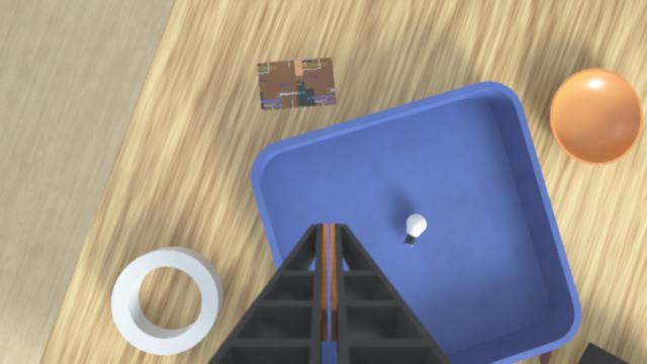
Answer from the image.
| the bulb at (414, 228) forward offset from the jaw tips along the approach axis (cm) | 24.9 |
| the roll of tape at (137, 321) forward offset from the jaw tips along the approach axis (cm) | 19.0 |
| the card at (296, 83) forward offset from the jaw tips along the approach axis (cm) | 33.7 |
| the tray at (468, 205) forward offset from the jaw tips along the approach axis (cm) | 28.2 |
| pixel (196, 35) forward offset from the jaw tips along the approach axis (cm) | 35.6 |
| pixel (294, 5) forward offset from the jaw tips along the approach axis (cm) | 38.0 |
